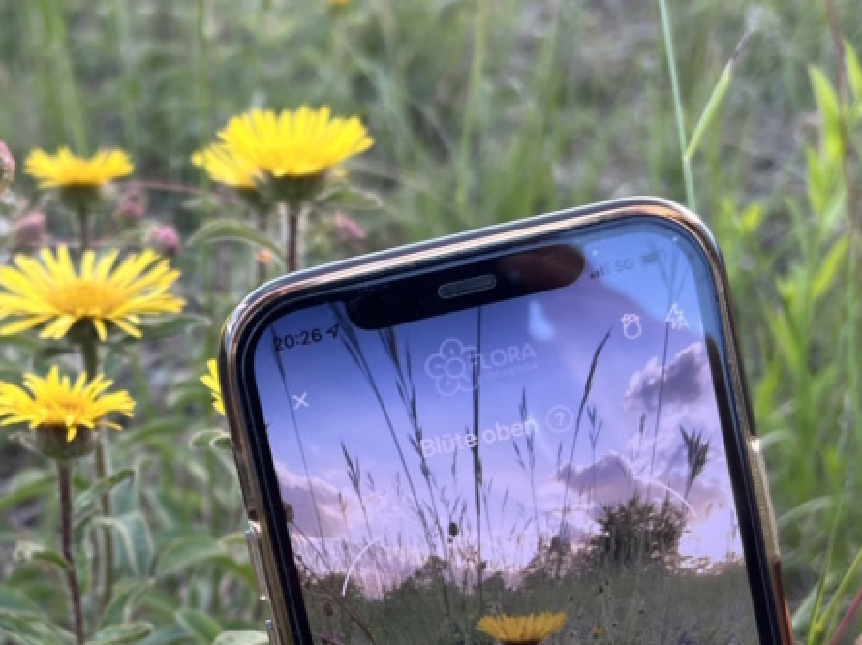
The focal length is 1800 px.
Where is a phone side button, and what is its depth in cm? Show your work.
Pixel: (764, 500)
Opposite edges: (752, 438), (773, 564)
Apparent size = √((773 − 752)² + (564 − 438)²) = 128 px
Physical size ≈ 2.0 cm
Depth = focal length × physical size ÷ apparent size = 1800 × 2.0 ÷ 128 = 28.1 cm
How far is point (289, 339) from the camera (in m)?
0.278
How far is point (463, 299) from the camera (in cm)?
27.9
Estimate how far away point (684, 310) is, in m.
0.283
